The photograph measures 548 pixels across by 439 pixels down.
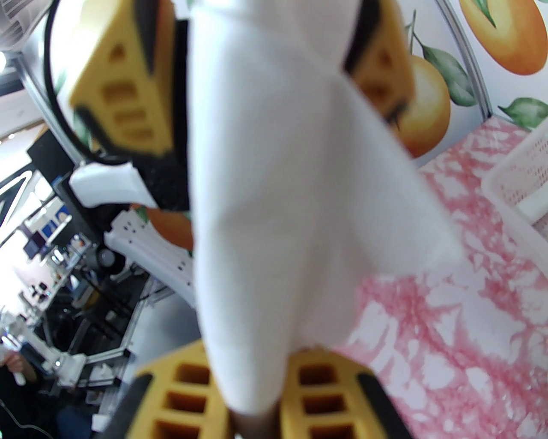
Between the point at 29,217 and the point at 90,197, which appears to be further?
the point at 29,217

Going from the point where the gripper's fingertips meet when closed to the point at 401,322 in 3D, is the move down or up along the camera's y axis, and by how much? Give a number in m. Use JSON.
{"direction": "down", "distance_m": 0.118}

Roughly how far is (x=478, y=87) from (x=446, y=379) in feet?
2.333

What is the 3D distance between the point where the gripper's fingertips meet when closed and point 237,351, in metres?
0.043

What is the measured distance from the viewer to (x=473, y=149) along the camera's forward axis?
500mm

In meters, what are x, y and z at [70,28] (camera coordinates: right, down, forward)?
(-0.489, -0.467, 0.494)

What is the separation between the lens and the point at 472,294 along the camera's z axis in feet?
0.969

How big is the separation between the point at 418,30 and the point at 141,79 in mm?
733

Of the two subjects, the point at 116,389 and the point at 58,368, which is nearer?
the point at 116,389

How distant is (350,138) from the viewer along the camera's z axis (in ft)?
0.171

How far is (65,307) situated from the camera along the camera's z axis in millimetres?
2854

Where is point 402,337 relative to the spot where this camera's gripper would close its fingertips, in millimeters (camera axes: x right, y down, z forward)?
(201, 133, 240)

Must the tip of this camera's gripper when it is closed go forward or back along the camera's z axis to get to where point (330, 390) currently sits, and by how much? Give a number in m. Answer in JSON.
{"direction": "back", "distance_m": 0.035}

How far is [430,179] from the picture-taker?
0.537m

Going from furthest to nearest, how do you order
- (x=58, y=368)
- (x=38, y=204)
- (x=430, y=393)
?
(x=38, y=204)
(x=58, y=368)
(x=430, y=393)

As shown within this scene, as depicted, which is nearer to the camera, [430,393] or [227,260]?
[227,260]

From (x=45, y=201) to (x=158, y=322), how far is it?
406.9cm

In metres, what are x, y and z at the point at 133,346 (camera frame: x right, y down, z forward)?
(-0.380, 0.424, 0.733)

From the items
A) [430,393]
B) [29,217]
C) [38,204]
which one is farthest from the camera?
[38,204]

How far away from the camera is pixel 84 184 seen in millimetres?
326

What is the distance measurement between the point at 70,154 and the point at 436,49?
1.003 m

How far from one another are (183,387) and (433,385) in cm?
34.5

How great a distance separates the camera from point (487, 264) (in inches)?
12.07

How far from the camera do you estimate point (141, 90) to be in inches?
2.32

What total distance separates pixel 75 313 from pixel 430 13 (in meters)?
4.147

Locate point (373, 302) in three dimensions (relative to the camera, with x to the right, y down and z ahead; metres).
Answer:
(0.186, 0.153, 0.414)

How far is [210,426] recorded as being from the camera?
43 millimetres
